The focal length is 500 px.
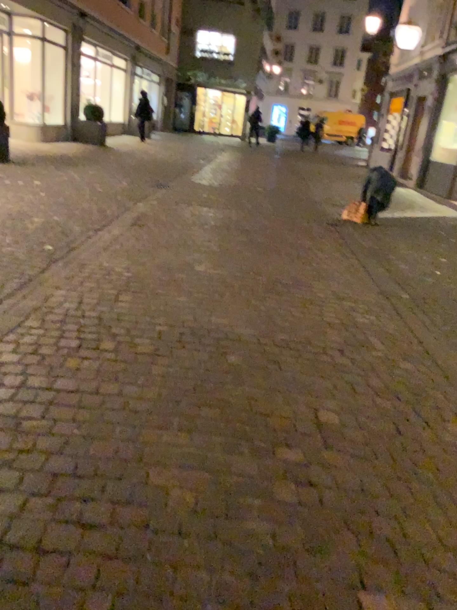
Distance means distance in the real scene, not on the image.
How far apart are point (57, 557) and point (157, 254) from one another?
3.36 metres

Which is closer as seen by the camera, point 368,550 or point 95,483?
point 368,550

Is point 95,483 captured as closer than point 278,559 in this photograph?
No

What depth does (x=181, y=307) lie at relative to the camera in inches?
136

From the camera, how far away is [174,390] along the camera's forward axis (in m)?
2.39

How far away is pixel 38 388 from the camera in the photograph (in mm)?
2305

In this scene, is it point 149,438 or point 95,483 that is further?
point 149,438

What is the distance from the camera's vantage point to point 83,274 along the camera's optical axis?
393 cm

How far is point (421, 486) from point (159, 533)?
42.5 inches

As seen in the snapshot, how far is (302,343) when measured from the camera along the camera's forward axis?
3.15 m

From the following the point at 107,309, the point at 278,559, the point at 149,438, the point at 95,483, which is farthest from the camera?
the point at 107,309

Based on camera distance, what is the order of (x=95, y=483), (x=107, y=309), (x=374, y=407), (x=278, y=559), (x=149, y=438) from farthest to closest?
(x=107, y=309) → (x=374, y=407) → (x=149, y=438) → (x=95, y=483) → (x=278, y=559)

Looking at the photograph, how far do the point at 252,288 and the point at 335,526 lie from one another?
249cm

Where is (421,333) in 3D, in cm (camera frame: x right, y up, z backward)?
(143, -26, -371)

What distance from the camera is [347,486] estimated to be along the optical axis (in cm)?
193

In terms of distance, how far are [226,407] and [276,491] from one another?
0.55 m

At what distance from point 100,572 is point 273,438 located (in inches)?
36.7

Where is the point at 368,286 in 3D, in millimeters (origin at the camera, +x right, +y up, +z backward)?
(1321, 116, -4688)

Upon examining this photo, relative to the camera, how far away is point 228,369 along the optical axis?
2.68 m

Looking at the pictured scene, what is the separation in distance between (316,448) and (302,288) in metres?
2.27

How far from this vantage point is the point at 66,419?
2.10 m

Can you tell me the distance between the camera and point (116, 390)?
2.34 metres

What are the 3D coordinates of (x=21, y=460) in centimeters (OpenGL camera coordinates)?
(-76, -60, -186)
